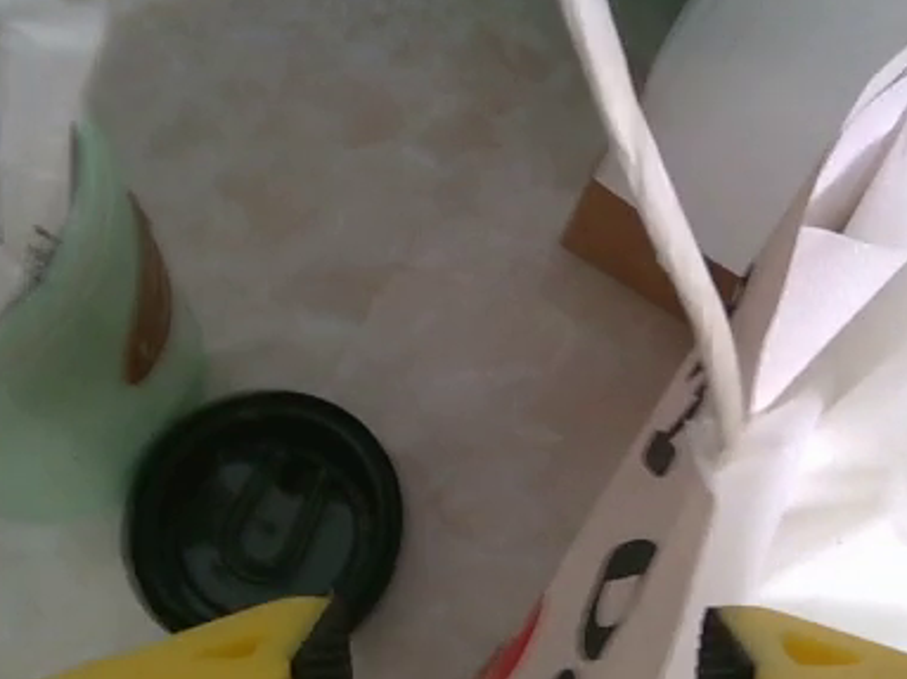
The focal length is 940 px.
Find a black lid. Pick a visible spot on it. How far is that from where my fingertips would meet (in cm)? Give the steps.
Where the fingertips would meet: pixel (525, 648), depth: about 9.4 cm
Black lid: pixel (266, 500), depth: about 32.5 cm
Forward = object depth - fingertip depth = 32.5 - 9.4 = 23.1 cm
Right of the fingertips: about -8.8 cm
Down from the fingertips: about 3.3 cm
Distance = sqrt(forward^2 + right^2 + down^2) = sqrt(23.1^2 + (-8.8)^2 + 3.3^2) = 24.9 cm
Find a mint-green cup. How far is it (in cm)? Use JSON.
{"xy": [29, 424], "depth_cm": 24.1}
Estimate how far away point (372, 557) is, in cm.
31.1
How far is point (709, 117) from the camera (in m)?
0.376
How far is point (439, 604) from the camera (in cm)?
33.9
